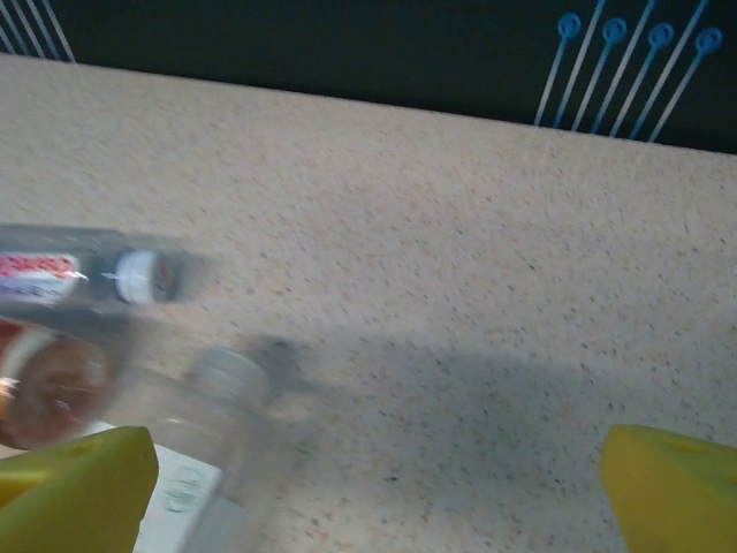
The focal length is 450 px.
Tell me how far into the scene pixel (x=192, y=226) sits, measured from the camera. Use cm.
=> I'd say 33.6cm.
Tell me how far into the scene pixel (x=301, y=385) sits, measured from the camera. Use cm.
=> I'd say 25.7cm.
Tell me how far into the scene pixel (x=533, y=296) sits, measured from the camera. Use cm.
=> I'd say 30.2cm.
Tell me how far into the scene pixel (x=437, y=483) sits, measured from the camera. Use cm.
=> I'd say 22.6cm.
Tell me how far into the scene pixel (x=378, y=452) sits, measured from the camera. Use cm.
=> I'd say 23.5cm.
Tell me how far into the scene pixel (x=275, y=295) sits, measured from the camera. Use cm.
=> I'd say 29.8cm.
